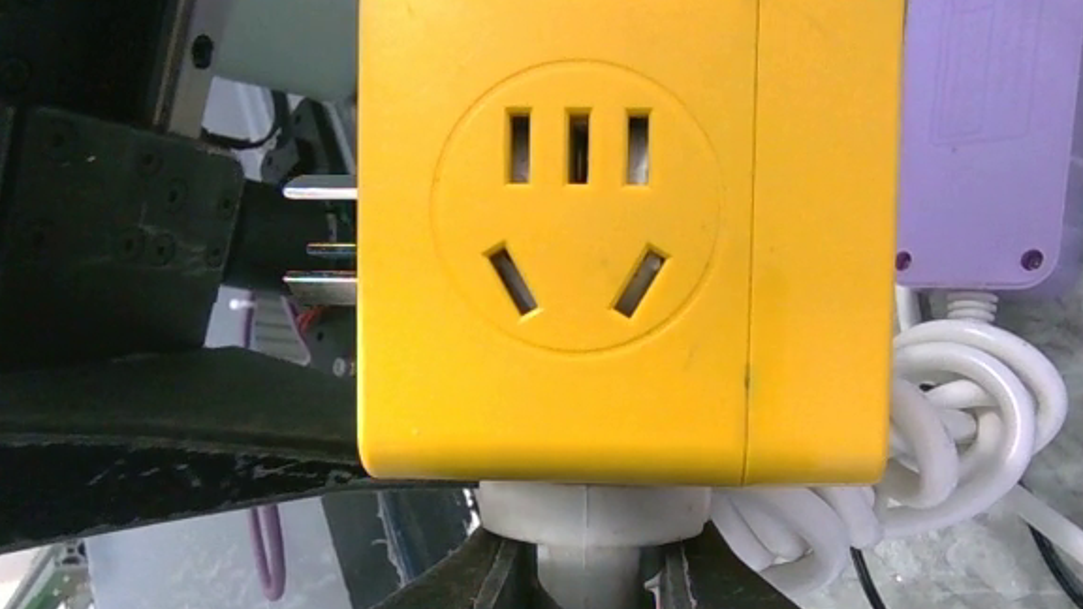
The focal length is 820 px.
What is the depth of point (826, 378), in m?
0.087
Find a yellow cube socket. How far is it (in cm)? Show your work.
Position in the image: (628, 111)
Endpoints: (360, 220), (892, 220)
Span in the image = 892 − 360 = 532 px
Physical span ≈ 5.7 cm
Distance = focal length × physical span / span in the image = 820 × 5.7 / 532 = 8.8 cm
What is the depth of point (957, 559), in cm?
25.8
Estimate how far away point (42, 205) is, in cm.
12.1
